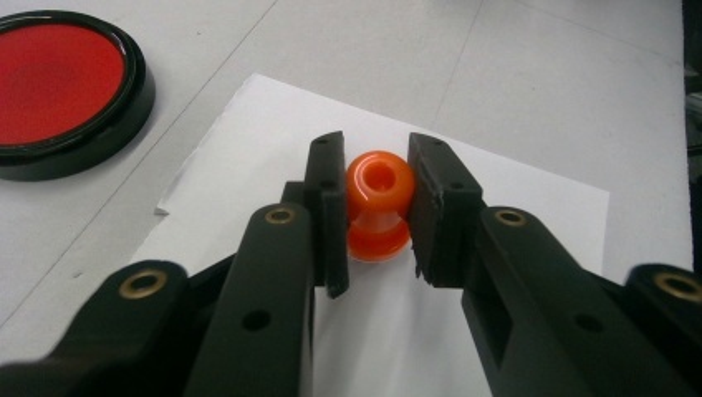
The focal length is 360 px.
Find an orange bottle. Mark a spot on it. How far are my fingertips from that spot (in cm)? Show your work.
Where the fingertips would meet: at (366, 183), depth ≈ 10.8 cm
Orange bottle: at (378, 172), depth ≈ 10.2 cm
Forward = object depth − fingertip depth = 10.2 − 10.8 = -0.6 cm
Right of the fingertips ≈ 0.3 cm
Down from the fingertips ≈ -0.3 cm
Distance = √(forward² + right² + down²) = √((-0.6)² + 0.3² + (-0.3)²) = 0.7 cm
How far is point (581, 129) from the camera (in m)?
0.158
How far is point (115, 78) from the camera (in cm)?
12.8
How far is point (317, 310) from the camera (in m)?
0.112
